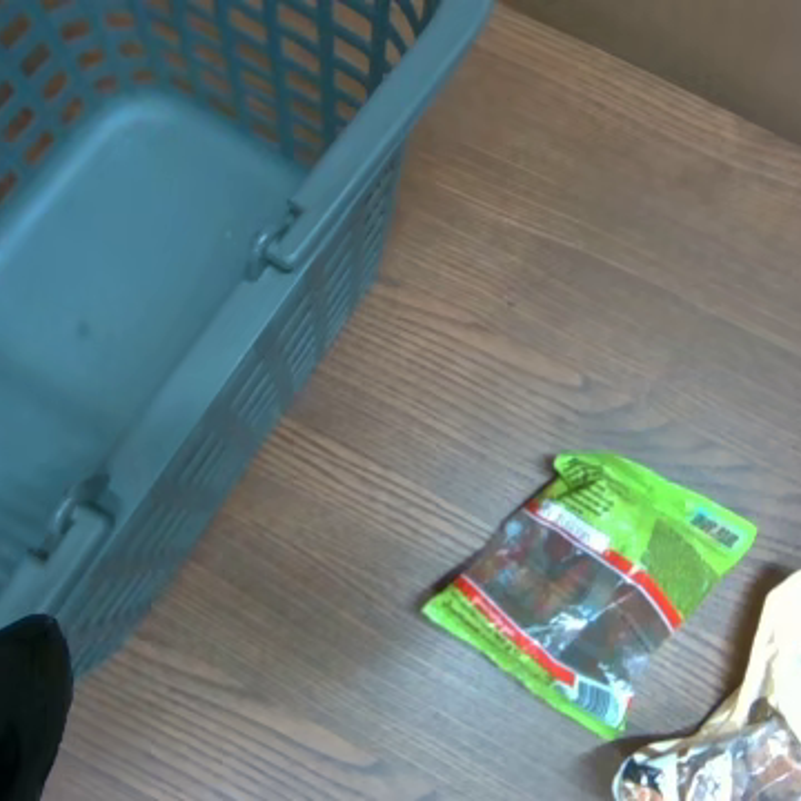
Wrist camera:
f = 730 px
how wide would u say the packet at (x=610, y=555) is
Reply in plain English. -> About 12.1cm across.
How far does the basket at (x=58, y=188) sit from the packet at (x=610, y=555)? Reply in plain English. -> Straight line: 45.2cm.
